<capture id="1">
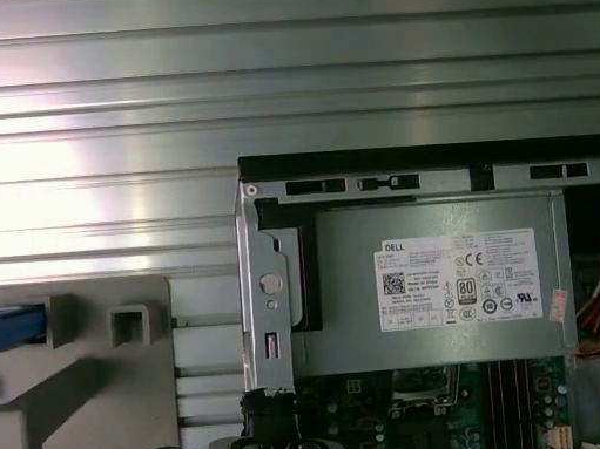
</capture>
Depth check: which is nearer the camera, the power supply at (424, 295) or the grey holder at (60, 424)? The power supply
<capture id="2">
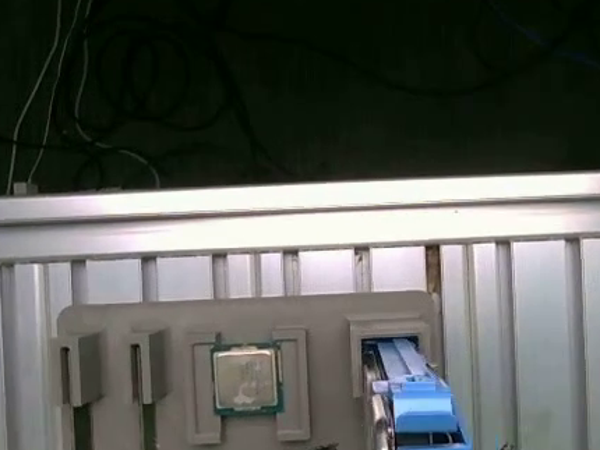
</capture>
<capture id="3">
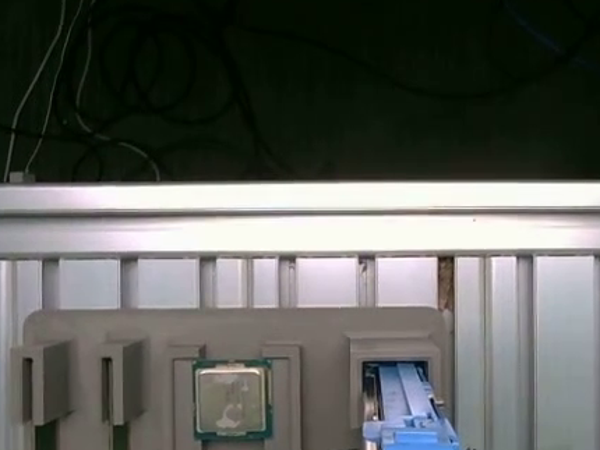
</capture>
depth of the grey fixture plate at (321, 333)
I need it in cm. ~26.9cm
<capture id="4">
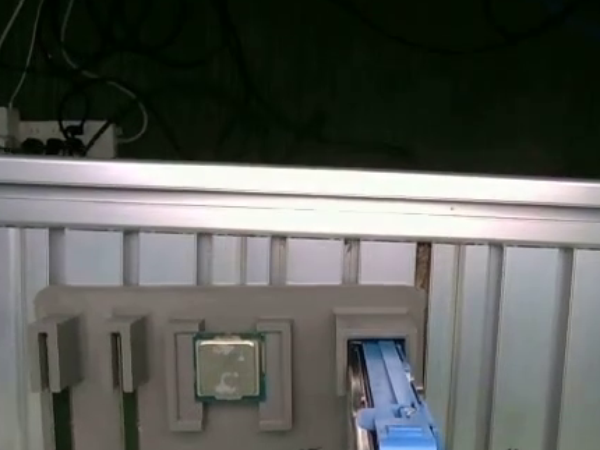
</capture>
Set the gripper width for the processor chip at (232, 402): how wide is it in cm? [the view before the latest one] ~3.7cm
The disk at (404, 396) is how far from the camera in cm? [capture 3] ~18.8cm
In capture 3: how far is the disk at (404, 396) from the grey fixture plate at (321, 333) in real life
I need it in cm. ~8.9cm
